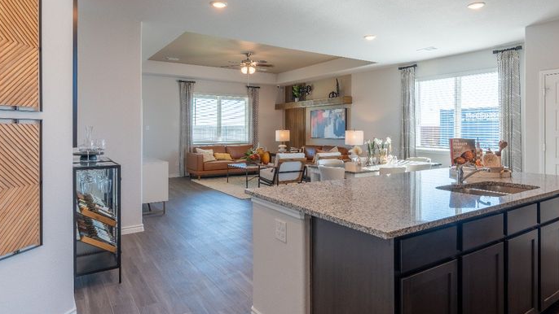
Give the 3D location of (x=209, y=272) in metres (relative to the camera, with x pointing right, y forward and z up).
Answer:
(-0.60, 3.40, -1.01)

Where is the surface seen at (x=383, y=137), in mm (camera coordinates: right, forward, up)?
(2306, 8511, 429)

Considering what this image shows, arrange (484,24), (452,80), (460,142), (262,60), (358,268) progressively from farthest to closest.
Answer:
(262,60)
(452,80)
(484,24)
(460,142)
(358,268)

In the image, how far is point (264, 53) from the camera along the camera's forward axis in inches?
334

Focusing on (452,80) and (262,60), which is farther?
(262,60)

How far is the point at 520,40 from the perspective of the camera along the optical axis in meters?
5.63

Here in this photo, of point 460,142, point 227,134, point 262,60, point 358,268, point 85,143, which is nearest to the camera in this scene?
point 358,268

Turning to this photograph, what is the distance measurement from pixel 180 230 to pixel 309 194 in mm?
3128

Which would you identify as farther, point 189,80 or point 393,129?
point 189,80

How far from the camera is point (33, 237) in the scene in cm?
227

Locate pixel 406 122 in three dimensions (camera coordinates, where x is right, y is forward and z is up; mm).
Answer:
(2568, 7764, 688)

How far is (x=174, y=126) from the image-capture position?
10.8m

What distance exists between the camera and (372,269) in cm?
157

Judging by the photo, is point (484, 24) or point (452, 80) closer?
point (484, 24)

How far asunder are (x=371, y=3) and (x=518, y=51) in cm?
325

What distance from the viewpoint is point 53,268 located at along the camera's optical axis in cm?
243

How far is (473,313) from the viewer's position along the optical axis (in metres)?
1.78

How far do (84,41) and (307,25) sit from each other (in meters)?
2.56

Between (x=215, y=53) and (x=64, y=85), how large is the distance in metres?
6.40

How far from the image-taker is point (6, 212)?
6.89ft

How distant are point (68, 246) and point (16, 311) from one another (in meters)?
0.45

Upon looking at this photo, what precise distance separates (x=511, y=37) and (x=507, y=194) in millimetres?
4086

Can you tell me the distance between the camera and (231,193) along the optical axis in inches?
307
